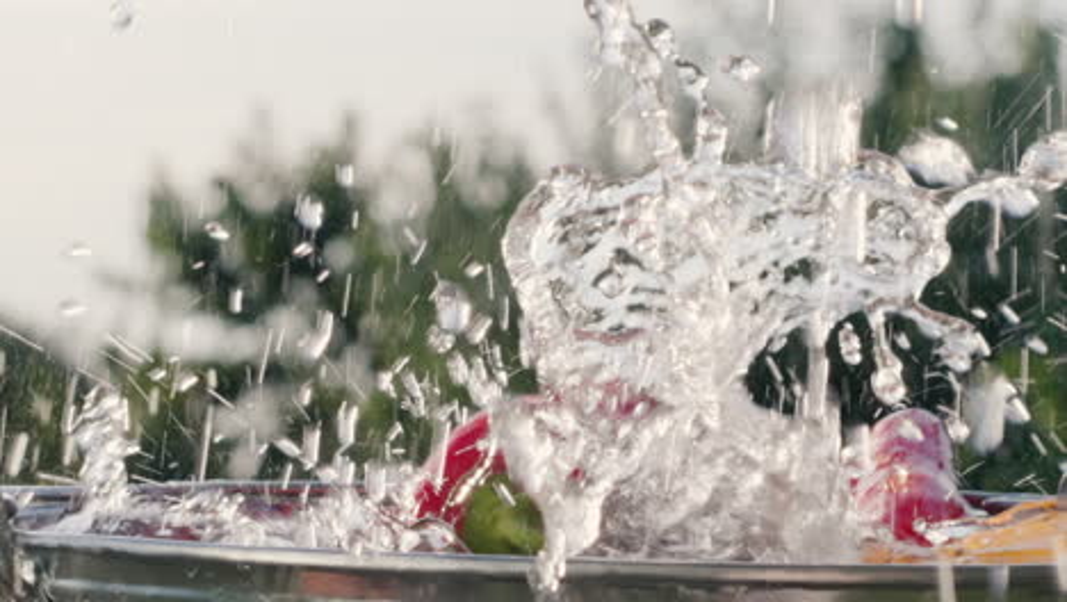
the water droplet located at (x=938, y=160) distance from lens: 0.867 m
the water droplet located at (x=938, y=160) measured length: 0.027 m
